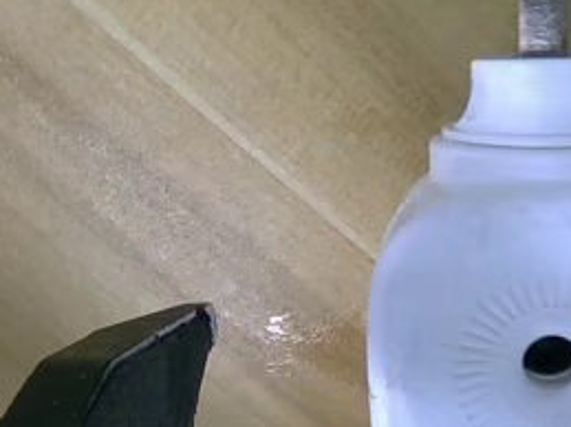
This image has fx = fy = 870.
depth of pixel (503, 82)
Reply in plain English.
Along the camera's viewing axis, pixel (503, 82) is 0.108m out.
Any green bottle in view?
Nope
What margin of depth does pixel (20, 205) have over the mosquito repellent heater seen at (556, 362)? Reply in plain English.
The difference in camera distance, pixel (20, 205) minus the mosquito repellent heater seen at (556, 362), is 0.057m.
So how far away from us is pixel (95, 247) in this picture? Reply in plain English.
The range from the camera to pixel (95, 247) is 0.162m.
